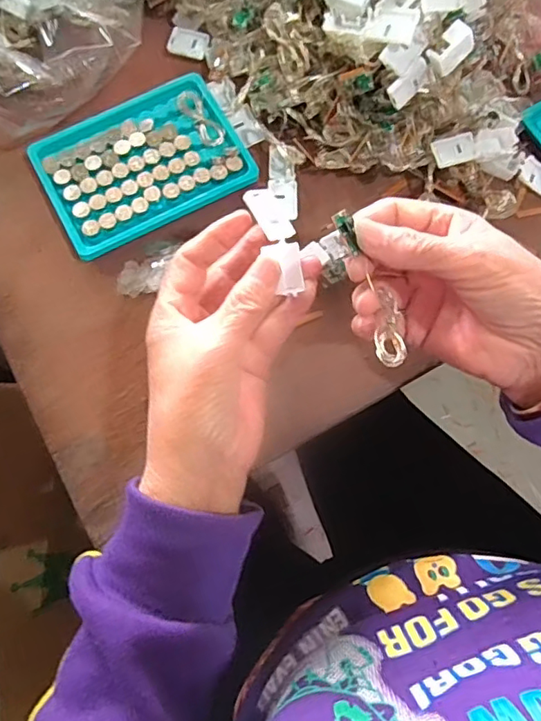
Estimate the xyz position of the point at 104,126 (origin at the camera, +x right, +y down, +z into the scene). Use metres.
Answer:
(-0.116, -0.163, 0.383)

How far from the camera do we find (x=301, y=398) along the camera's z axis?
34.0 cm

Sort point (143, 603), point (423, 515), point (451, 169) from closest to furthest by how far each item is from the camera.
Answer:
1. point (143, 603)
2. point (451, 169)
3. point (423, 515)

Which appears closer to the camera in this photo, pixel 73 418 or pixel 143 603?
pixel 143 603

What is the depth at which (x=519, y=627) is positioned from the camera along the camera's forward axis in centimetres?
26.2

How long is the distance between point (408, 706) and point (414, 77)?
0.340 m

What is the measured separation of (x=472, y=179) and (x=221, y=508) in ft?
0.900

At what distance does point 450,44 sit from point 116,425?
0.990 ft

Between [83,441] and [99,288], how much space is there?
0.101 m

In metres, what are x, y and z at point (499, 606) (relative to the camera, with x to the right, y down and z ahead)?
(0.116, 0.124, 0.277)

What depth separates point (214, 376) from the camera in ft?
0.851

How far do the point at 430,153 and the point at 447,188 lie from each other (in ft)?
0.085

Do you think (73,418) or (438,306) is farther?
(73,418)

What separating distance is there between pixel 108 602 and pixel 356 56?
0.332 meters

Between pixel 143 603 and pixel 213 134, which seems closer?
pixel 143 603

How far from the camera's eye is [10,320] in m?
0.354

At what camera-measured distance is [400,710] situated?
0.244 m

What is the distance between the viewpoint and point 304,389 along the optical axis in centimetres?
34.2

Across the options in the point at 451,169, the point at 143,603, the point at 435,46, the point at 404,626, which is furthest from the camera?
the point at 451,169

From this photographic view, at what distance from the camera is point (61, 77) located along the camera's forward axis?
39.2 cm

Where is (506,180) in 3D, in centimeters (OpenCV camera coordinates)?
(16.6, -12.6, 38.4)

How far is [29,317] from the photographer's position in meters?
0.350

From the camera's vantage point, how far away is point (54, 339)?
0.348m
